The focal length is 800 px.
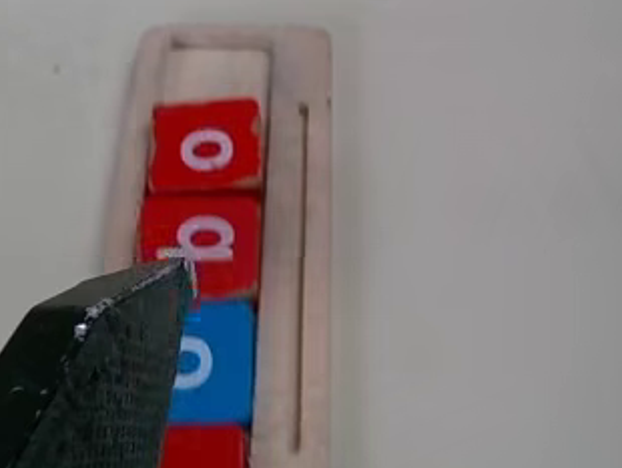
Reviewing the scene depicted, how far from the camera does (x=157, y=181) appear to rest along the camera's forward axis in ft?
0.71

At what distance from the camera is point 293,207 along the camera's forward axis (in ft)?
0.72

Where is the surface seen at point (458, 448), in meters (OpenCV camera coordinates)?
(0.036, 0.052, 0.189)

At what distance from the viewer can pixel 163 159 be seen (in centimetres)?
21.9

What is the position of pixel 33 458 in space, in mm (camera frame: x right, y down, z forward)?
(-22, 18, 65)

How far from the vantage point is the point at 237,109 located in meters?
0.23

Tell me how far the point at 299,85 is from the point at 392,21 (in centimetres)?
4.3

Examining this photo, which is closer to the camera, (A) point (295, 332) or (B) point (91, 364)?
(B) point (91, 364)

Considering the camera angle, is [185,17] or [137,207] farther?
[185,17]

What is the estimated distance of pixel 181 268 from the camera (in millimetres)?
97

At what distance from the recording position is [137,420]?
85 mm

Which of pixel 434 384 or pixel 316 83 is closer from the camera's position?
pixel 434 384

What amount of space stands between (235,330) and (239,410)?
20mm

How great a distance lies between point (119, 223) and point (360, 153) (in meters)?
0.07

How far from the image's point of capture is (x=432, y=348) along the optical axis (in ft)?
0.66

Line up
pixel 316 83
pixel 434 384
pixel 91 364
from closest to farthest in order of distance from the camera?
pixel 91 364, pixel 434 384, pixel 316 83

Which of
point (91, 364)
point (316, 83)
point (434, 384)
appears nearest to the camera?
point (91, 364)

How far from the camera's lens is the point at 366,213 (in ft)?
0.73

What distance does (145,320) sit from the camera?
3.47 inches

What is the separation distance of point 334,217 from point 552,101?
0.269ft

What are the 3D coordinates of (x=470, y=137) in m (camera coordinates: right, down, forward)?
(0.048, -0.029, 0.235)

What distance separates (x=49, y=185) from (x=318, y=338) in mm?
86

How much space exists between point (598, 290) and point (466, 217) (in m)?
0.04
